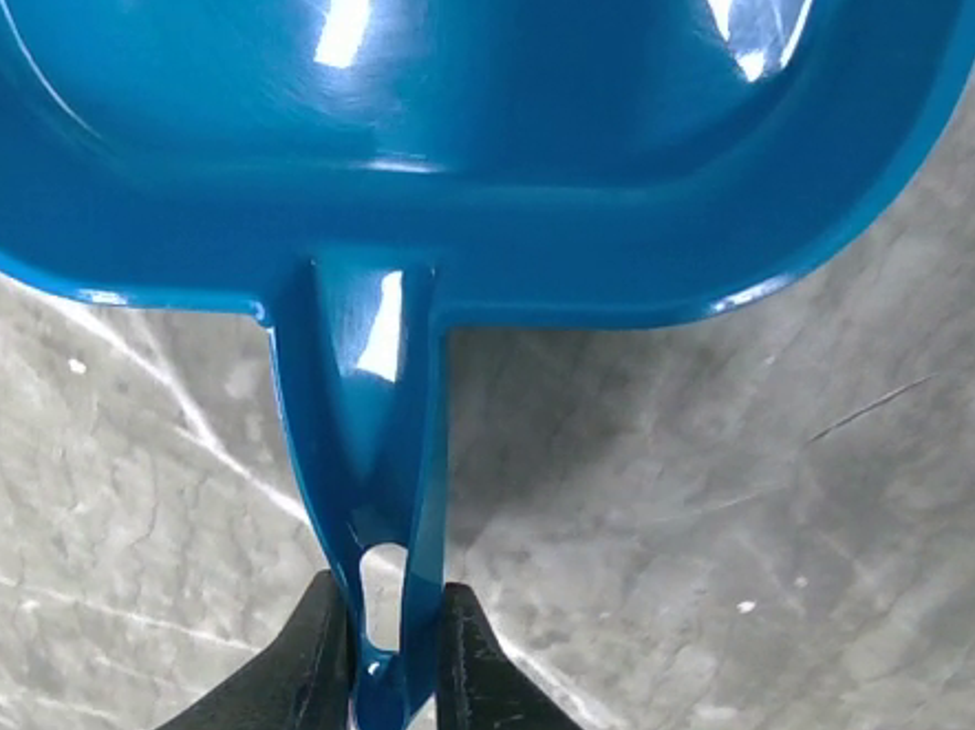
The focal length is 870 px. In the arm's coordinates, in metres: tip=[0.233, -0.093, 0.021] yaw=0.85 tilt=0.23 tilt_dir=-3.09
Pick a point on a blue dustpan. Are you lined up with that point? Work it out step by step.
Blue dustpan: pixel (369, 157)
Where the gripper would land: (408, 597)
Gap right in the image ~ -0.004 m
Gap up in the image ~ 0.073 m
Image right, in the arm's axes = (cos(yaw), sin(yaw)) = (cos(0.85), sin(0.85)) = (0.660, 0.751)
Image up, in the arm's axes = (-sin(yaw), cos(yaw)) = (-0.751, 0.660)
Move = gap right * image right + gap up * image up = -0.004 * (0.660, 0.751) + 0.073 * (-0.751, 0.660) = (-0.057, 0.045) m
Target = tip + move = (0.233, -0.093) + (-0.057, 0.045) = (0.176, -0.048) m
Length of the move = sqrt((-0.057)**2 + 0.045**2) = 0.073 m
Lined up (within 0.02 m)? 0.073 >= 0.02, so no
